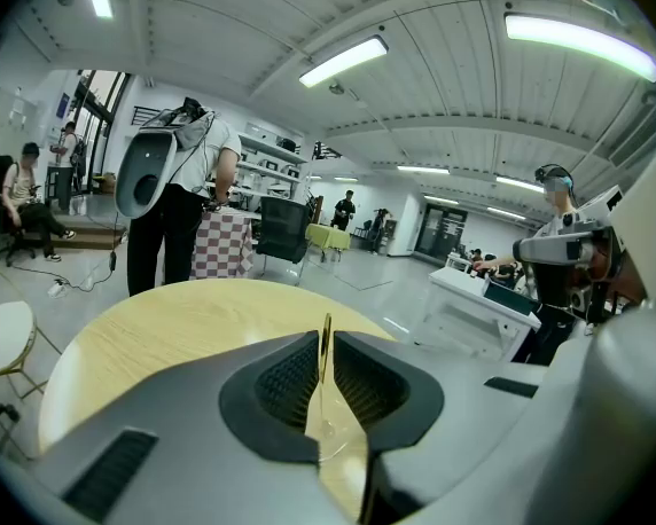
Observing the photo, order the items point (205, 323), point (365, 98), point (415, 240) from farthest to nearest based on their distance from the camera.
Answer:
1. point (415, 240)
2. point (365, 98)
3. point (205, 323)

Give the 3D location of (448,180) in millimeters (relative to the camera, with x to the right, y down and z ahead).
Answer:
(3958, -2609, 4610)

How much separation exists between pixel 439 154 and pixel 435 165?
806 millimetres

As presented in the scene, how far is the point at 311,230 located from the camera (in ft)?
12.616

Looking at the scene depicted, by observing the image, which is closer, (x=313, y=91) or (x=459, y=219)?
(x=313, y=91)

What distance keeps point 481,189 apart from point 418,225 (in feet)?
8.516

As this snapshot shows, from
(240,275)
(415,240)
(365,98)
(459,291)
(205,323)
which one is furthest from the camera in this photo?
(415,240)

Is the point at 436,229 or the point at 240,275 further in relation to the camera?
the point at 436,229

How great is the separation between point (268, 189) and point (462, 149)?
4.251 m

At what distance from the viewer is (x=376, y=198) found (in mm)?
5794

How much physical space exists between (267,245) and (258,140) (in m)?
2.108

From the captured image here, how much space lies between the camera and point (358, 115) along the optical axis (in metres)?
2.905

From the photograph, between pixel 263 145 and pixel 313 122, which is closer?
pixel 263 145

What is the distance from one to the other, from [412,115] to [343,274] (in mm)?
3295

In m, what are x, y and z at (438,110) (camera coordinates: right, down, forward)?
(1.838, -2.452, 1.941)

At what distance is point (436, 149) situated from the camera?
3264 mm

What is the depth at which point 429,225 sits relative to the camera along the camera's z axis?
5.915 meters

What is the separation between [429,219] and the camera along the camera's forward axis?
5.871 metres

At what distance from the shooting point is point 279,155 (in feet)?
10.255

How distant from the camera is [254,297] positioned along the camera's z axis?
17.33 inches

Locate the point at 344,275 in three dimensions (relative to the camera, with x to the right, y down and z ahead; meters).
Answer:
(0.316, 0.253, 3.276)

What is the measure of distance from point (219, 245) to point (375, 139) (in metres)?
4.438

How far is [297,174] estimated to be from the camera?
3.464 m
